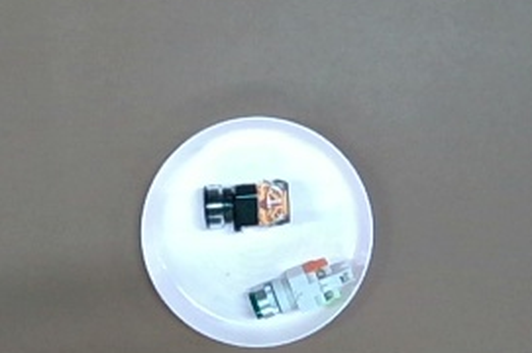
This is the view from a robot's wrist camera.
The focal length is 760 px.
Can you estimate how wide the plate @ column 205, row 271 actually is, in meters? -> 0.186 m
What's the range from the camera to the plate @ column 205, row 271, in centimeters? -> 62.9 cm
